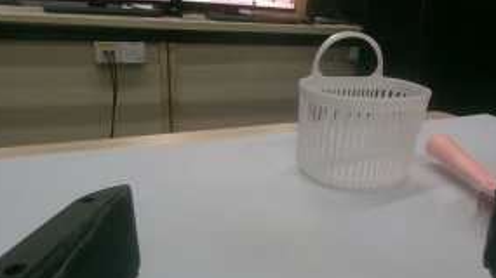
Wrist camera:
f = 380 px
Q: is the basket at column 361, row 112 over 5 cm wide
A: Yes.
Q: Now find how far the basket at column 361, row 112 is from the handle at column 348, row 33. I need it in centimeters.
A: 10.8 cm.
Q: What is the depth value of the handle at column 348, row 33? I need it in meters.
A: 0.391 m.
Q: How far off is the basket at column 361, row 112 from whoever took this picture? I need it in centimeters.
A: 33.3 cm.
